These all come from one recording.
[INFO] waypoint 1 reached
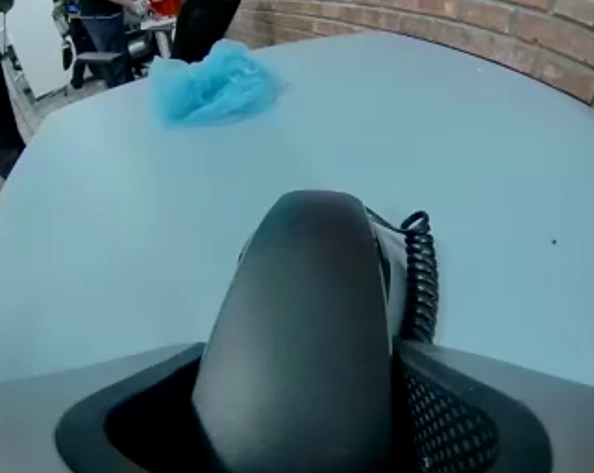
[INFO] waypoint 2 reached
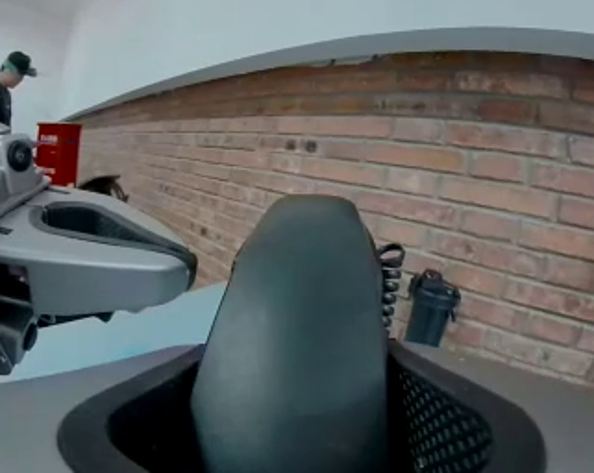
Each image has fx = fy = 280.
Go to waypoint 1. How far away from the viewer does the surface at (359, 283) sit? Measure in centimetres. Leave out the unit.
9.9
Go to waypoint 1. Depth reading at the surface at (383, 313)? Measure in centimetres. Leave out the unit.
9.6
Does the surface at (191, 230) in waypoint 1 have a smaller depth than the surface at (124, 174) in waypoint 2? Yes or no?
yes
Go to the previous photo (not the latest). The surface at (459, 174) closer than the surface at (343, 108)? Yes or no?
yes
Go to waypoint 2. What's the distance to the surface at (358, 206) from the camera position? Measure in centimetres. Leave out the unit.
66.0
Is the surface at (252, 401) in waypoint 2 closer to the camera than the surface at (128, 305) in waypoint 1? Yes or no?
yes
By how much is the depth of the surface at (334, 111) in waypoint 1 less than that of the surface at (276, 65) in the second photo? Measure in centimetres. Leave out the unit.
41.8
